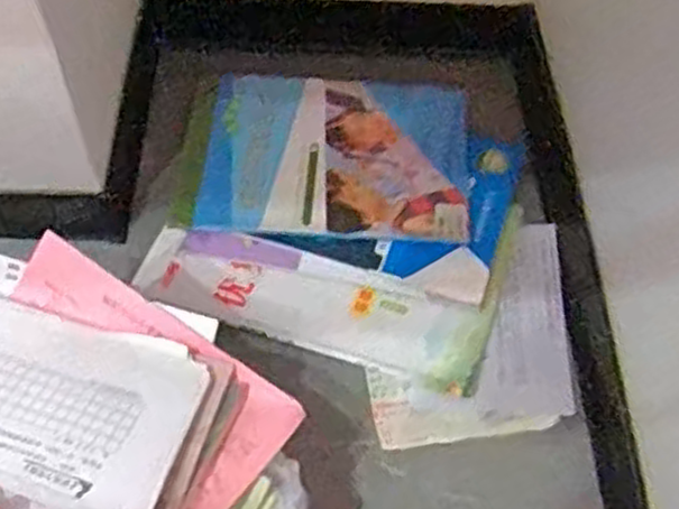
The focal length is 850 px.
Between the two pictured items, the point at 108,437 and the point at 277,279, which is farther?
the point at 277,279

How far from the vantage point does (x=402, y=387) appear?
0.680m

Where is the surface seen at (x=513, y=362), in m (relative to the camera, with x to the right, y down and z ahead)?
(0.144, 0.090, 0.703)

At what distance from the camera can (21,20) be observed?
59.4 centimetres

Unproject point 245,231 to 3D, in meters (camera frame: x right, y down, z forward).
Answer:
(-0.081, -0.020, 0.731)

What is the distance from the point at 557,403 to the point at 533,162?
22.9cm

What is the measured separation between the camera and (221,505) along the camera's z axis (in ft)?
1.629

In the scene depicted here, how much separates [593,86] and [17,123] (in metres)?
0.606

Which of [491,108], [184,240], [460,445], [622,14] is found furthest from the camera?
[622,14]

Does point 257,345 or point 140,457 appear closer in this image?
point 140,457

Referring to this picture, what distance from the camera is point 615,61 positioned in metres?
0.919

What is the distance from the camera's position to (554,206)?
0.767m

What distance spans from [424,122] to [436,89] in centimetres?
3.7

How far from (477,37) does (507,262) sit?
233 millimetres

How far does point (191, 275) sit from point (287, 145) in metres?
0.151

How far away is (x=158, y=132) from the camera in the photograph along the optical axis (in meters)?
0.807

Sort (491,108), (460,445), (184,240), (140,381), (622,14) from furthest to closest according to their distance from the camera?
(622,14)
(491,108)
(184,240)
(460,445)
(140,381)

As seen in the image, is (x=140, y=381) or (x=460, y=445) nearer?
(x=140, y=381)

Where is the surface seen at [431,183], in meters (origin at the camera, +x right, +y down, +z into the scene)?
(0.082, -0.063, 0.753)

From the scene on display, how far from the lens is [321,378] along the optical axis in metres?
0.690

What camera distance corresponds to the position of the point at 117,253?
0.742 m

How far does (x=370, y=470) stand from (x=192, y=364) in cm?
20.1

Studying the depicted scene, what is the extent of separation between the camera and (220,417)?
0.517m
